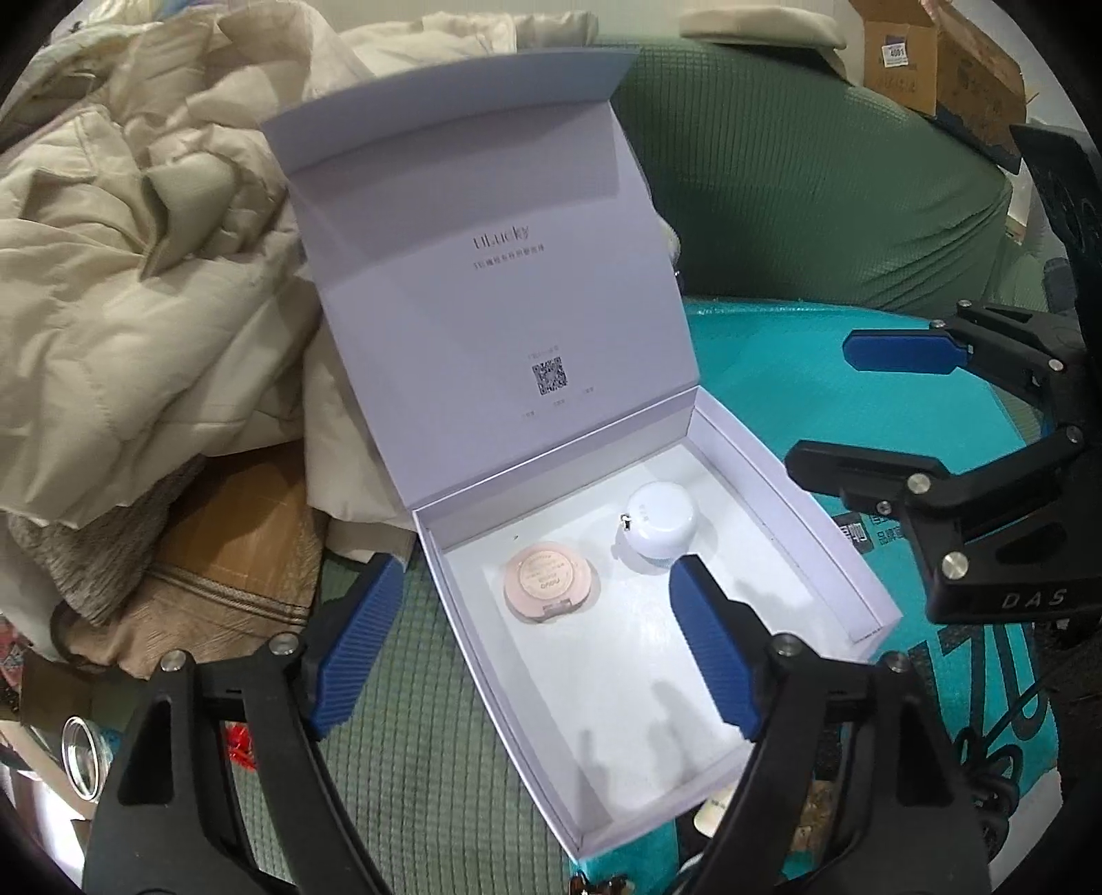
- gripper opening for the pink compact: 5 cm.
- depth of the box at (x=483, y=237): 22 cm.
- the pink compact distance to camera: 25 cm.
